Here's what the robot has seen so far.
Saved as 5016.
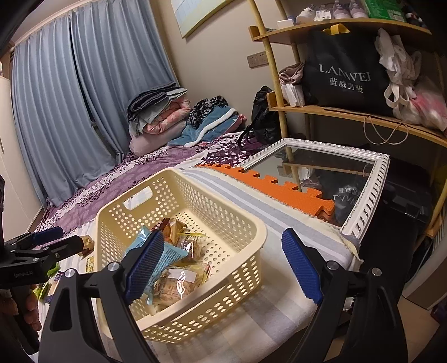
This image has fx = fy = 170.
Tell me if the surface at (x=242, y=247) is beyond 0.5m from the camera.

no

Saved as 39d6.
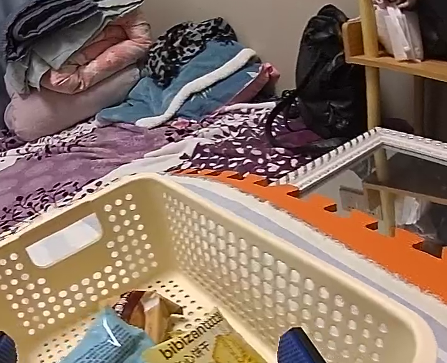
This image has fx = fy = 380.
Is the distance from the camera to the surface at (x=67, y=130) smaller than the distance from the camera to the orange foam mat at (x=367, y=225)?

no

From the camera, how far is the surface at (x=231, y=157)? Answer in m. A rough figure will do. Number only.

0.86

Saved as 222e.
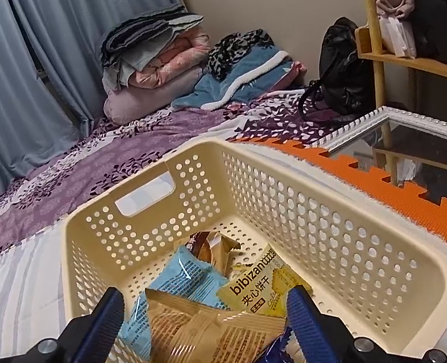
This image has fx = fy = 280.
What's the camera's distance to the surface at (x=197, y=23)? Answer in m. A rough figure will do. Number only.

1.24

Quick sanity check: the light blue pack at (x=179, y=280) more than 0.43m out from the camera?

no

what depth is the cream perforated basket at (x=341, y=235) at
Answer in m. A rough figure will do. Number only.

0.17

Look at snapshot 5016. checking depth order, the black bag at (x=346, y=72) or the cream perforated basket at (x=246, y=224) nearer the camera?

cream perforated basket

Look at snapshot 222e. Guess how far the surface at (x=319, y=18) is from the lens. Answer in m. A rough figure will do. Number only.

0.91

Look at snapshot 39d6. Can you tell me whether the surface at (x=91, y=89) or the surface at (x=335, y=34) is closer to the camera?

surface at (x=335, y=34)

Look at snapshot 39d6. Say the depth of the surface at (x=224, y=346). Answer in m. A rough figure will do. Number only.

0.23

